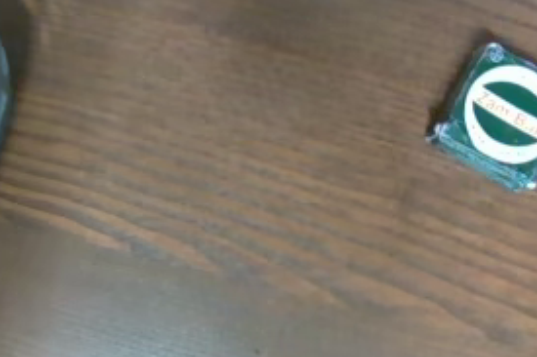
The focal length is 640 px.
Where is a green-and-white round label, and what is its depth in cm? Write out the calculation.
Position in the image: (514, 104)
Opposite edges: (491, 157), (534, 71)
Span in pixels = sqrt((534 - 491)**2 + (157 - 71)**2) = 96 px
Real span ~ 5.5 cm
Distance = focal length * real span / span in pixels = 640 * 5.5 / 96 = 36.7 cm
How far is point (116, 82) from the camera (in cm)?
38.8
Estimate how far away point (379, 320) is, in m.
0.379
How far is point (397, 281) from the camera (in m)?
0.379
